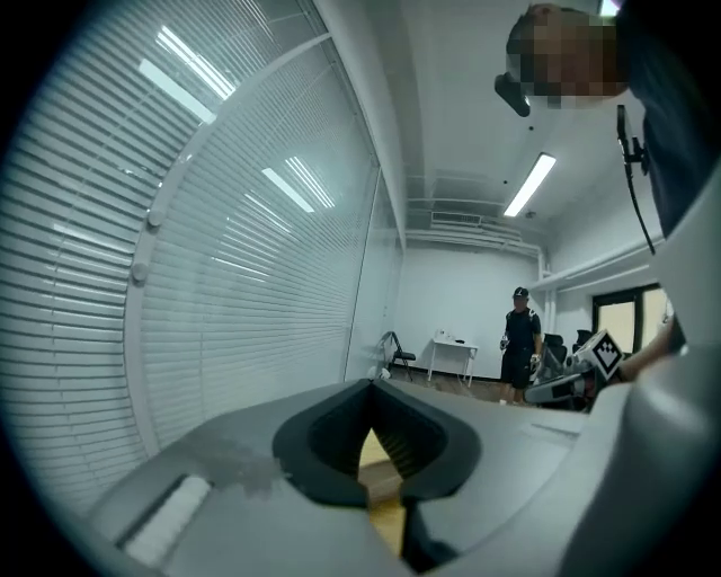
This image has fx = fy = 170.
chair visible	Yes
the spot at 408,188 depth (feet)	9.0
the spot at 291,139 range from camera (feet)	1.4
